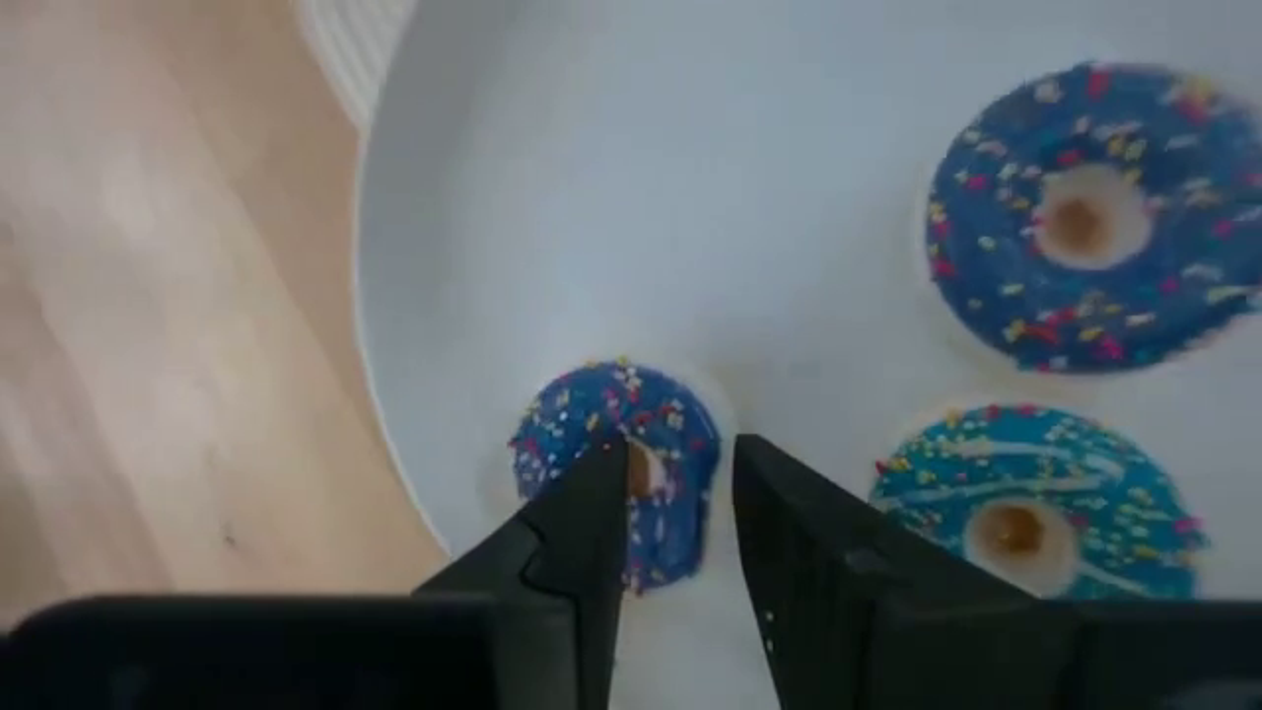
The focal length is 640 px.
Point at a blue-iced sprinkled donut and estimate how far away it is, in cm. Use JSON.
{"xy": [1000, 452], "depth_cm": 9.9}
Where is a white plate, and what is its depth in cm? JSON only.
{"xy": [645, 160], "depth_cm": 13.9}
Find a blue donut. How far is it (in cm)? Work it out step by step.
Pixel: (1136, 119)
Edge pixels: (1093, 66), (1093, 371)
Apparent span = 371 - 66 = 305 px
True span ≈ 4.7 cm
Depth = focal length × true span / apparent span = 640 × 4.7 / 305 = 9.9 cm
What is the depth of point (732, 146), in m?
0.133
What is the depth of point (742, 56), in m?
0.132
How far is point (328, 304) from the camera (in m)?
0.178
